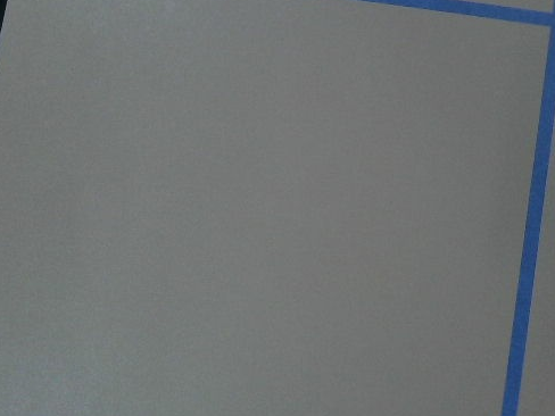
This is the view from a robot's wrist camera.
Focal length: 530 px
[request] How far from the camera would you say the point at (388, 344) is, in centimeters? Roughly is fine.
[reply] It's roughly 35 centimeters from the lens.
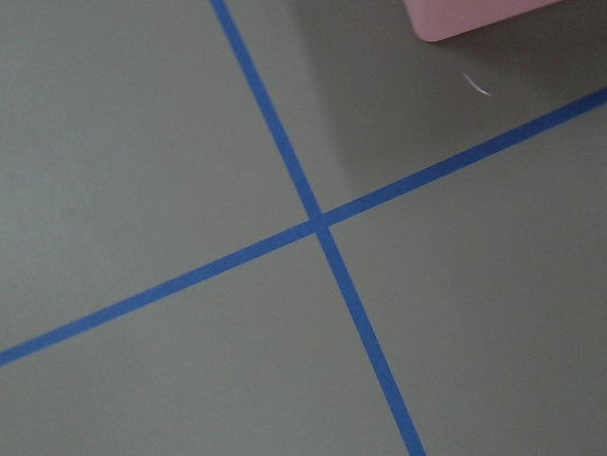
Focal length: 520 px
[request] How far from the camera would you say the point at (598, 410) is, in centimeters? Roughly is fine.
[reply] It's roughly 32 centimeters from the lens.
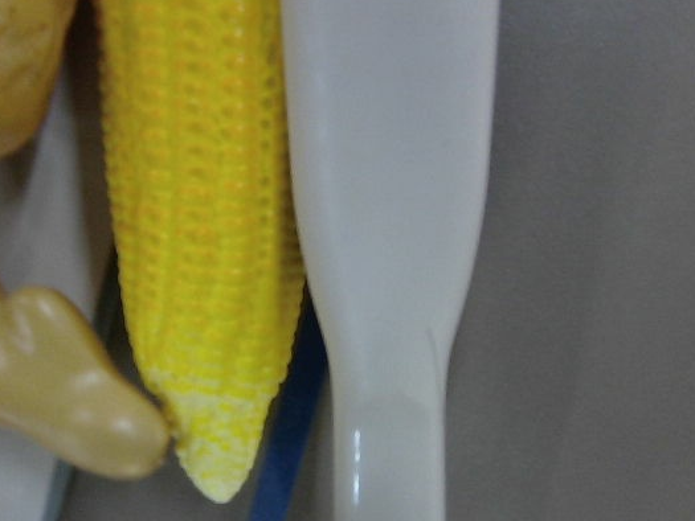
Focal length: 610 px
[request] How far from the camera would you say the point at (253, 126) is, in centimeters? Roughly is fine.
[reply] It's roughly 13 centimeters from the lens.
